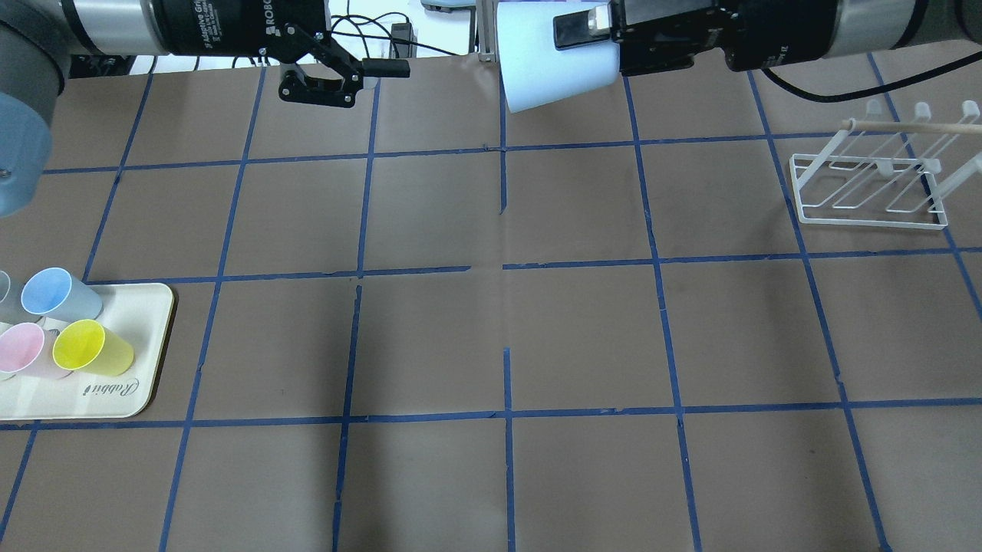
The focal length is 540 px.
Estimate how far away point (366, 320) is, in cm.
86.1
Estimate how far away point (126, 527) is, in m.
0.747
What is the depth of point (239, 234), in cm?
94.0
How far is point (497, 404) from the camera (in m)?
0.791
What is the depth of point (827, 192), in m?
0.898
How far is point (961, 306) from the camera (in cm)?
81.5
